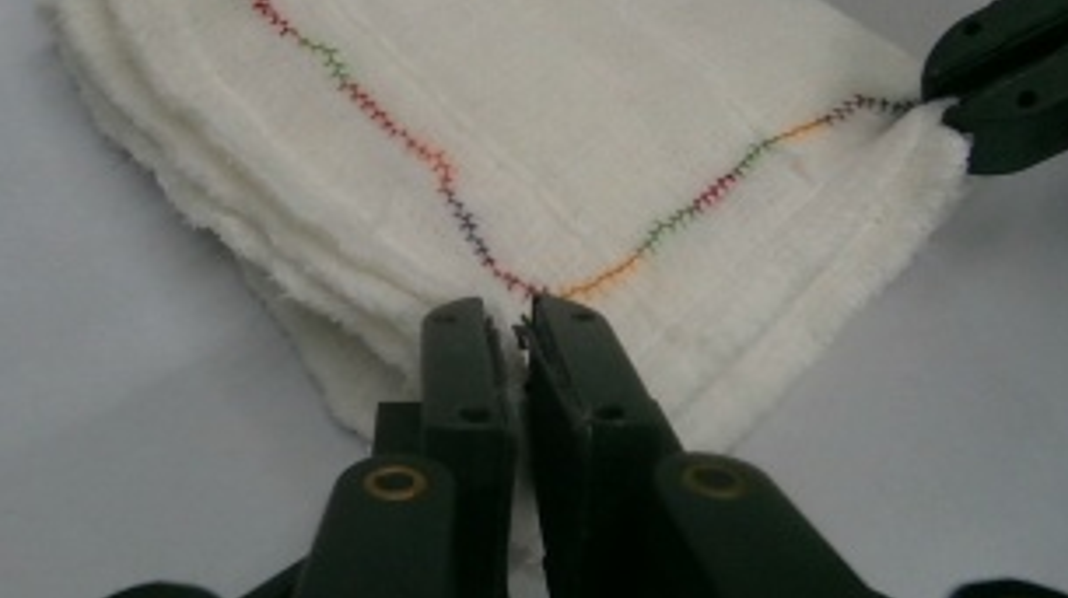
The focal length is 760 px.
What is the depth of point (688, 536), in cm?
6.1
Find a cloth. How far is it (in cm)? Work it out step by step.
Pixel: (502, 99)
Edge pixels: (155, 173), (961, 173)
Size in pixels = 961 − 155 = 806 px
Physical size ≈ 13.5 cm
Distance = focal length × physical size / size in pixels = 760 × 13.5 / 806 = 12.7 cm
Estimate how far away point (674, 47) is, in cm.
15.0
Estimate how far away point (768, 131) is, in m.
0.144
